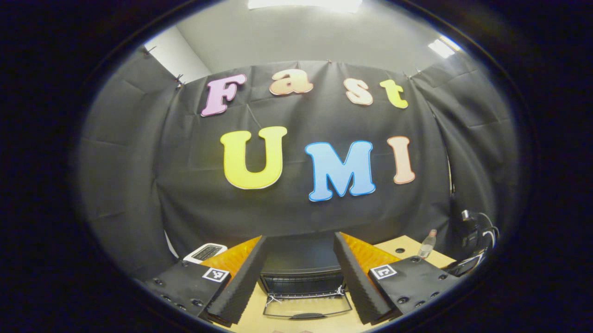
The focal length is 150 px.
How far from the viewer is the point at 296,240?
66.7 centimetres

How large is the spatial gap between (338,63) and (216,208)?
131.1cm

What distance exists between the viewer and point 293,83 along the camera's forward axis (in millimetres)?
761

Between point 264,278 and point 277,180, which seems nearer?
point 264,278

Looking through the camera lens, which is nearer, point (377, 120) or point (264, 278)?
point (264, 278)

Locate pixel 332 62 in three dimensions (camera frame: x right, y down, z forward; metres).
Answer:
(0.248, -0.854, 0.763)

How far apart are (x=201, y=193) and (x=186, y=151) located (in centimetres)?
29.9

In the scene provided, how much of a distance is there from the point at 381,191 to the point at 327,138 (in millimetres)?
440

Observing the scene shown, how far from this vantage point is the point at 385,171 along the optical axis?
713 mm

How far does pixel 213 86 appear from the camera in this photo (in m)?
0.760

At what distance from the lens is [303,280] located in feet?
1.003

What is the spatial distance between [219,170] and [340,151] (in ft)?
2.071

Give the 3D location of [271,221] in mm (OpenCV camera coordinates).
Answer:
(-124, 288, 673)

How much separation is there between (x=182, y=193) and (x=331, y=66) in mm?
1312

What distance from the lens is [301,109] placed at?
74.4 cm

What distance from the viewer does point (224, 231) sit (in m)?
0.651

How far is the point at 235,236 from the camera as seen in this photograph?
2.142 feet

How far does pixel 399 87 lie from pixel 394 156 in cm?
66.6

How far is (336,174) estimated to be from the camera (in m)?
0.707

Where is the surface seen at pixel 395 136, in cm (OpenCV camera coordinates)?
(60.1, -22.7, 74.3)
